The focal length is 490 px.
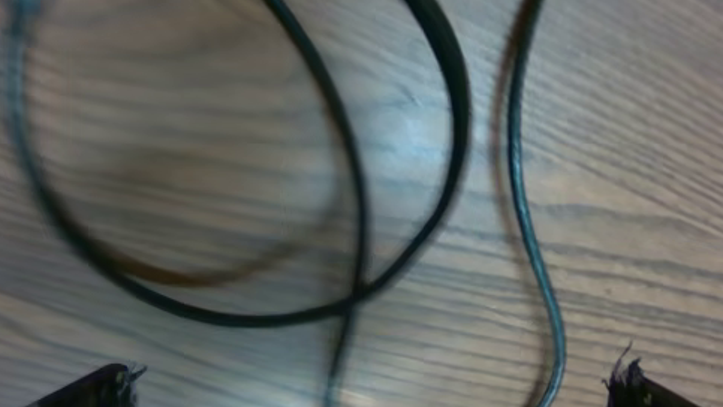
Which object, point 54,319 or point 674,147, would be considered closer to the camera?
point 54,319

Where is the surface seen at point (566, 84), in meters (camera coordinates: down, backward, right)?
(-0.047, -0.191, 0.081)

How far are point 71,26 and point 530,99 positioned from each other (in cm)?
16.6

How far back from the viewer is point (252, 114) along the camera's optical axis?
178 mm

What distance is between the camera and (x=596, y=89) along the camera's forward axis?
19.3 cm

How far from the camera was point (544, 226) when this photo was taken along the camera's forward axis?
0.199 metres

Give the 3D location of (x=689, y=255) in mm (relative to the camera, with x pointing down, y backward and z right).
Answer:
(23, -209, 146)

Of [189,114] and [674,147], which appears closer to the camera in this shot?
[189,114]

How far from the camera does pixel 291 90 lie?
0.179 metres

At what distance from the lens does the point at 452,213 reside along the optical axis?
19.3 centimetres

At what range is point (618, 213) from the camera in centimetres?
20.2

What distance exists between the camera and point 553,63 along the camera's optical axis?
18.9 cm

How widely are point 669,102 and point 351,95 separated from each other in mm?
132

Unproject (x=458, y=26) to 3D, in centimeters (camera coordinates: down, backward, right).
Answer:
(-6.6, -18.3, 3.6)

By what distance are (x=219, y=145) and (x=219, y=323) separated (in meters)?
0.068

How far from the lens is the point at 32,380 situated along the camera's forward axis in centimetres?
18.3

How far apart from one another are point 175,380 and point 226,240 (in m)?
0.060

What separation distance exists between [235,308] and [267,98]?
0.081 metres

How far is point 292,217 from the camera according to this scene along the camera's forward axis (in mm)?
186

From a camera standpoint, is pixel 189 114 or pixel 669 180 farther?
pixel 669 180

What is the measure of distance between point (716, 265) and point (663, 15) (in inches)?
4.41
